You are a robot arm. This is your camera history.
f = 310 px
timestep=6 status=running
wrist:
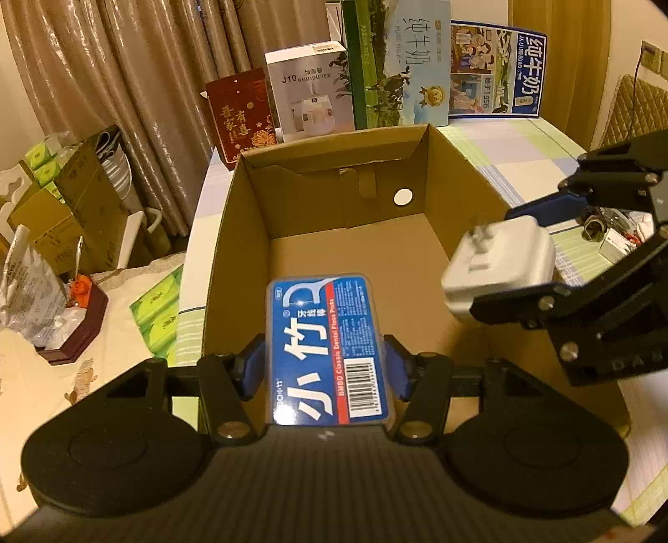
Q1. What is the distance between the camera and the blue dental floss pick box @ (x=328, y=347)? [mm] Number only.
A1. 129

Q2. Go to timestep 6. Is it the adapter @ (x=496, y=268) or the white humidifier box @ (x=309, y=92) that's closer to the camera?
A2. adapter

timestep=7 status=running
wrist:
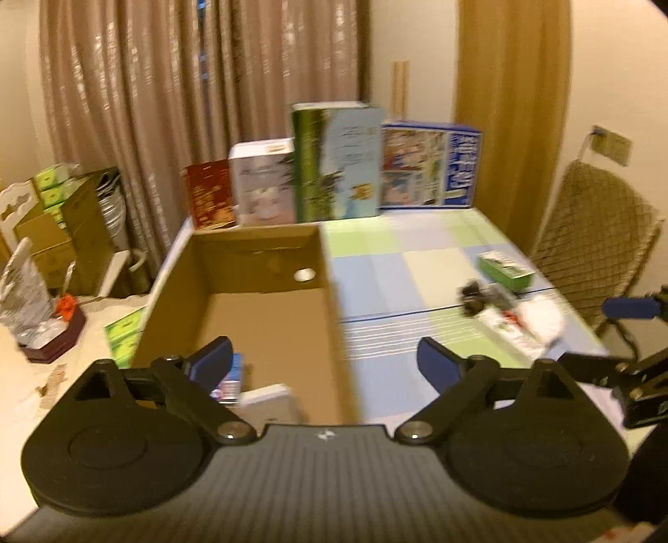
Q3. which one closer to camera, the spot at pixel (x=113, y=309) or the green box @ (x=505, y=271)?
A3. green box @ (x=505, y=271)

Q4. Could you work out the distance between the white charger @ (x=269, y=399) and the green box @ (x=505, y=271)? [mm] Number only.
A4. 463

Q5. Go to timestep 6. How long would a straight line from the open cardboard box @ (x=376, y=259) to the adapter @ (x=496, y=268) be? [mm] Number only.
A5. 216

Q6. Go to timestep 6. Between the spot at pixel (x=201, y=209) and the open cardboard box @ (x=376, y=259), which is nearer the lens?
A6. open cardboard box @ (x=376, y=259)

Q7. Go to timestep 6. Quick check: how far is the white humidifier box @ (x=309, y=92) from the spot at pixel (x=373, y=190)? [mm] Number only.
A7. 252

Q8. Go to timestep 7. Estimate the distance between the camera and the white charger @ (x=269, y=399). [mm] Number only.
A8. 303

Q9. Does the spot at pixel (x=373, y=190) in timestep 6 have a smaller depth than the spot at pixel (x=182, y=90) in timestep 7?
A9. yes

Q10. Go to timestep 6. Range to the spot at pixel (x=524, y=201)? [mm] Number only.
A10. 393

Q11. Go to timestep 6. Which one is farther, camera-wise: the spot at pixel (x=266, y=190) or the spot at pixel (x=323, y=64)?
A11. spot at pixel (x=323, y=64)

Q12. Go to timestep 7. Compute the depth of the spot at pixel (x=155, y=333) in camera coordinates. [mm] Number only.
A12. 319

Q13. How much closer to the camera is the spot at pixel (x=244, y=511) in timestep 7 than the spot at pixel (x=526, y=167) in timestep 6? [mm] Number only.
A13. 414

